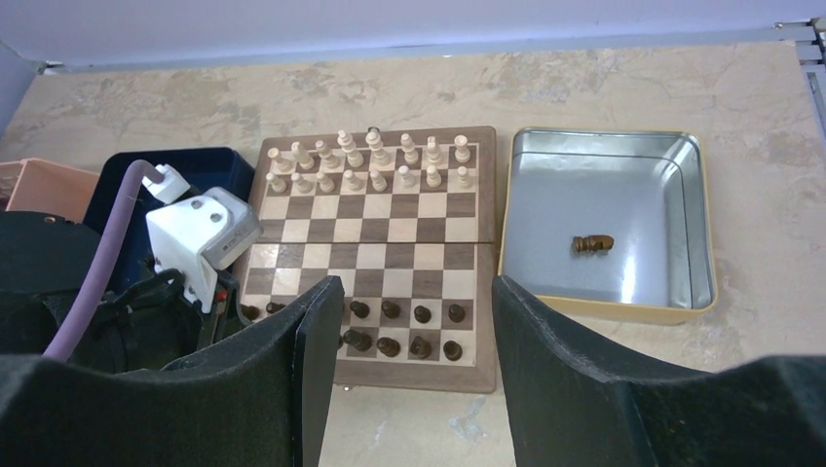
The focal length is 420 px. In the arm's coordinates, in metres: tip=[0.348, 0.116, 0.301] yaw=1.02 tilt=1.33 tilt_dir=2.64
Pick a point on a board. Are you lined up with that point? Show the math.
Board: pixel (399, 238)
Spot straight below the gripper: (473, 374)
Error right in the image: about -0.070 m
Error up in the image: about 0.139 m
Image right, in the arm's axes = (cos(yaw), sin(yaw)) = (cos(1.02), sin(1.02)) = (0.523, 0.852)
Image up, in the arm's axes = (-sin(yaw), cos(yaw)) = (-0.852, 0.523)
Move = error right * image right + error up * image up = -0.070 * (0.523, 0.852) + 0.139 * (-0.852, 0.523) = (-0.155, 0.013) m
New position = tip + move = (0.348, 0.116) + (-0.155, 0.013) = (0.193, 0.129) m
Distance to move = sqrt((-0.155)^2 + 0.013^2) = 0.156 m
Lined up (within 0.02 m)? 0.156 >= 0.02, so no
